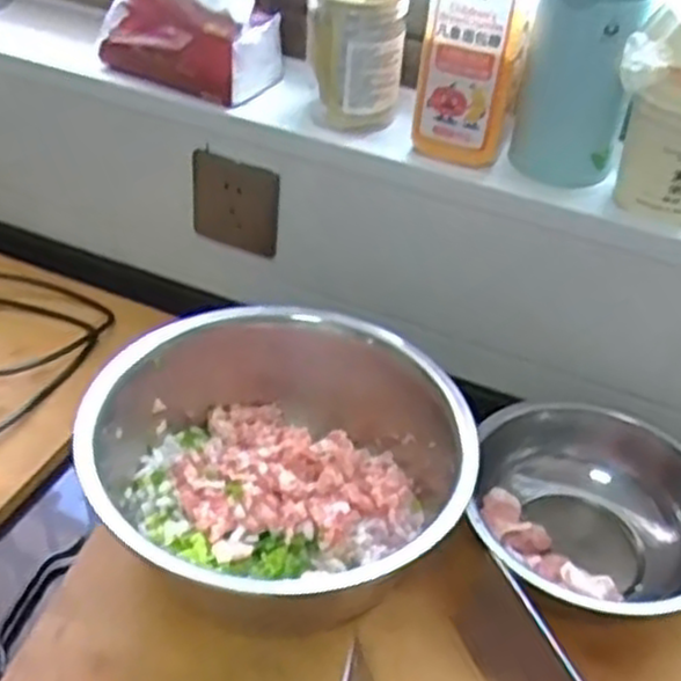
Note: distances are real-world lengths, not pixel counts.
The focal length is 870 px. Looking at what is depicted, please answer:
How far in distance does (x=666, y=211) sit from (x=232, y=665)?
0.456 metres

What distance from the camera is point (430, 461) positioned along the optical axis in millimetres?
672

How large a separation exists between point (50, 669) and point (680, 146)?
563mm

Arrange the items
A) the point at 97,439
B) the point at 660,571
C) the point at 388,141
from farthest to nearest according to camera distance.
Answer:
the point at 388,141
the point at 660,571
the point at 97,439

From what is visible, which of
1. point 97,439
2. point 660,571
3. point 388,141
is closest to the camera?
point 97,439

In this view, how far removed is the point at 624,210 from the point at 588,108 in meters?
0.082

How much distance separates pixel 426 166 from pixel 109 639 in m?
0.434

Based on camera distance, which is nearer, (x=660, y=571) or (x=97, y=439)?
(x=97, y=439)

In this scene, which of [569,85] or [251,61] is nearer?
[569,85]

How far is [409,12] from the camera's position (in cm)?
72.9

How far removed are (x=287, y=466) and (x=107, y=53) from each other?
1.372 feet

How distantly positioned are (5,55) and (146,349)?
39.8cm

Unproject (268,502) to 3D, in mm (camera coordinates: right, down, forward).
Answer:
(-53, 117, 627)

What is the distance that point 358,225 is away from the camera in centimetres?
79.2

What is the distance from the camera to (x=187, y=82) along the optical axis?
76.3cm

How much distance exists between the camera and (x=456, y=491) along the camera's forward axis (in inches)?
22.91

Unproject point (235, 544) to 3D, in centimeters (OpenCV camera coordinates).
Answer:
(-7.5, 14.7, 62.0)

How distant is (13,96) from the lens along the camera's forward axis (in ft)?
2.890

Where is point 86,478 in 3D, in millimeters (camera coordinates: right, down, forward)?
(-164, 89, 557)

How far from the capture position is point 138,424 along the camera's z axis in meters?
0.700

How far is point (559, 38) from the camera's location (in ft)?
2.105

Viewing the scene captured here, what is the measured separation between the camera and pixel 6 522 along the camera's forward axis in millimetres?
685

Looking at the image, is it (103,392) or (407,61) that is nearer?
(103,392)
